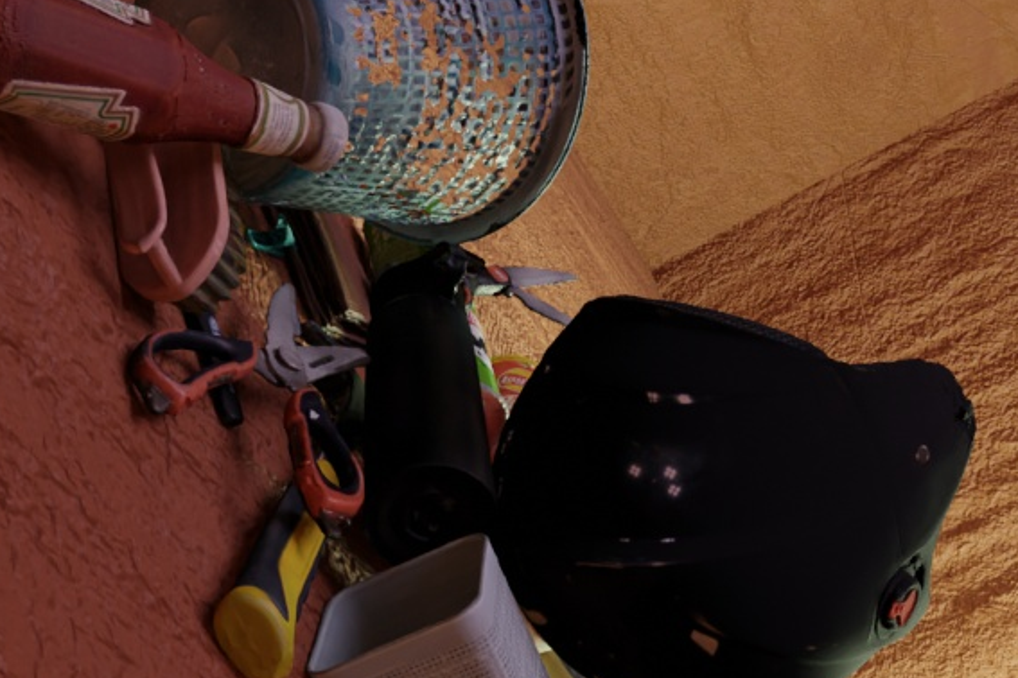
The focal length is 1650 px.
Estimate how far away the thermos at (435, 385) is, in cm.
91.6
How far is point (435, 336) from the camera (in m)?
1.150
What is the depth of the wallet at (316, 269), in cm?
109.0
